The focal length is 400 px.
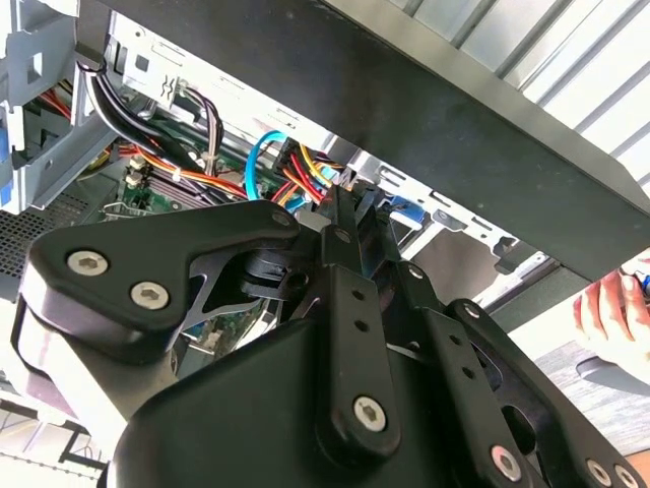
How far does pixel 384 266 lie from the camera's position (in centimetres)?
13.4

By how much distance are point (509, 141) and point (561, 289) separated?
8.3 cm

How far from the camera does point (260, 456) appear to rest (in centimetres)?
5.6

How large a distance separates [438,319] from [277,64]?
0.094 metres

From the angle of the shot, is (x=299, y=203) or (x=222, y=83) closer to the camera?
(x=222, y=83)

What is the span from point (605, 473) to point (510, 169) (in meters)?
0.099

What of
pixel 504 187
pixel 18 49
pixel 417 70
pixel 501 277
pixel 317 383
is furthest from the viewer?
pixel 18 49

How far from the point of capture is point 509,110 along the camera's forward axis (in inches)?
5.57

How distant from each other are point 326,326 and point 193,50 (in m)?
0.104

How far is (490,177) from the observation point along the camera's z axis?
149 mm

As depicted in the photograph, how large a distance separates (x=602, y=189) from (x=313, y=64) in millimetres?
114

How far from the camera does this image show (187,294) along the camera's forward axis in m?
0.076

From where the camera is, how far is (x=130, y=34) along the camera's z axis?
0.134 m

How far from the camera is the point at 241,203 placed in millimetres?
110

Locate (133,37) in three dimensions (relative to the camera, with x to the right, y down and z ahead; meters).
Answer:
(-0.065, -0.070, 0.135)

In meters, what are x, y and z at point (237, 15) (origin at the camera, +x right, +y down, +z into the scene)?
(-0.027, -0.069, 0.123)

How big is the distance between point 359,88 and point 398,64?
0.015 m

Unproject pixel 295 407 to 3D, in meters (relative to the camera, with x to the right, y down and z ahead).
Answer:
(-0.005, 0.027, 0.066)

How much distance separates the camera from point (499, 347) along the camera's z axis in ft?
0.352

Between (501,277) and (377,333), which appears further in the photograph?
(501,277)

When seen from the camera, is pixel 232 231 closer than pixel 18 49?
Yes

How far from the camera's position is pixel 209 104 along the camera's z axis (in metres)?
0.286

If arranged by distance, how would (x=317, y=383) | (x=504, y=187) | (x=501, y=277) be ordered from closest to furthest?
1. (x=317, y=383)
2. (x=504, y=187)
3. (x=501, y=277)
